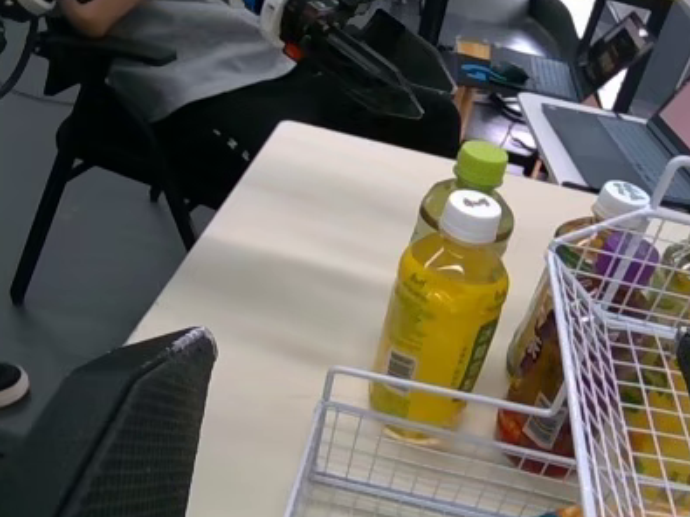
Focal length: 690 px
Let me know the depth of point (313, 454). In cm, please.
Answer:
36.5 cm.
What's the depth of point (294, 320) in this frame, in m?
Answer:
0.477 m.
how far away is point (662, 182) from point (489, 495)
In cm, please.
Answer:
20.3 cm.
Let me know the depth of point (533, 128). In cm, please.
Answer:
115.8 cm.
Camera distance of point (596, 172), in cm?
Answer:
104.4 cm.
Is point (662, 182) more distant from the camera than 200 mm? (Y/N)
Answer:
Y.
